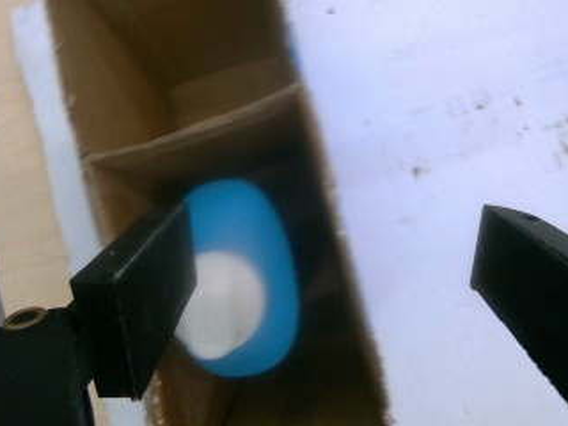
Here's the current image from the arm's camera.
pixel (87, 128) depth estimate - 17.2cm.
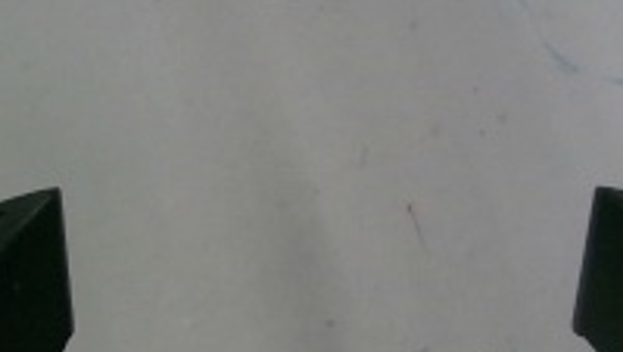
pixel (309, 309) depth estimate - 21.2cm.
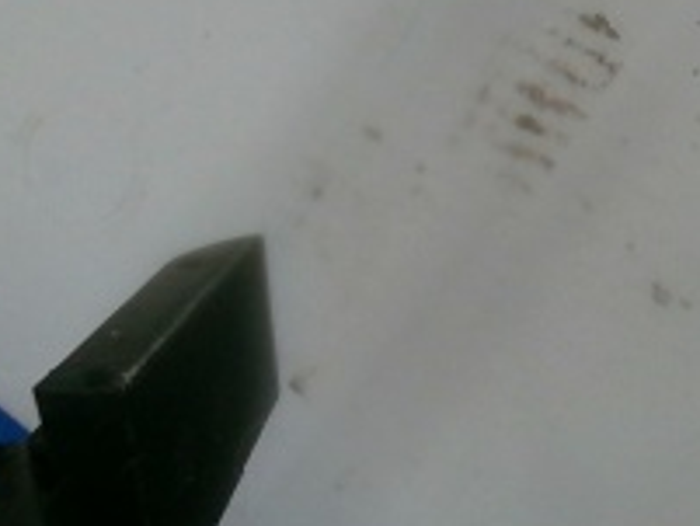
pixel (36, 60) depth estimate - 33.3cm.
